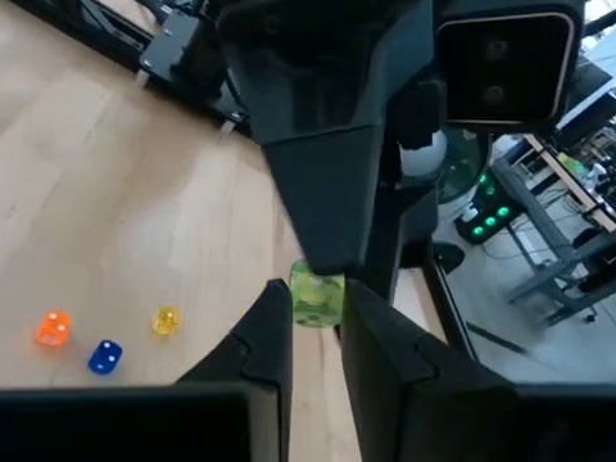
depth of the surface at (184, 86)
(in feet) -> Approximately 1.5 feet
Depth-wise, the surface at (502, 157) or the surface at (408, 436): which comes first? -> The surface at (408, 436)
Any idea how far the surface at (184, 86) is from the surface at (502, 157)? (in feet) -> Approximately 12.0 feet
Work out how far the surface at (408, 436) is from the surface at (69, 324). (in feet) -> Approximately 0.7 feet
More than 20 feet between the camera and the surface at (564, 161)? Write 1 for yes and 0 for no. -> 0
I'd like the distance from the camera to the surface at (480, 199). (in feet) -> Approximately 10.8 feet
What is the direct line distance between the surface at (480, 199) and the surface at (564, 161)? (in feet) -> Approximately 2.2 feet
